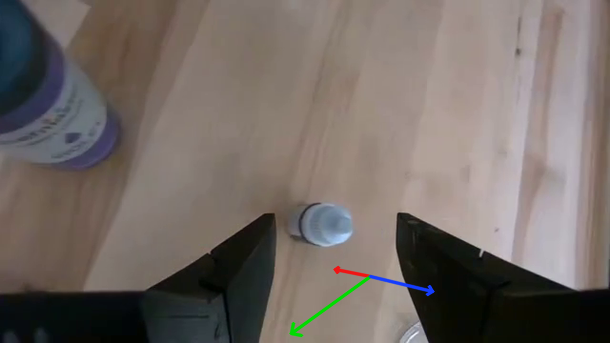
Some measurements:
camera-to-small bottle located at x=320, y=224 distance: 11.9 centimeters.
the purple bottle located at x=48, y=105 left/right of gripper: Left.
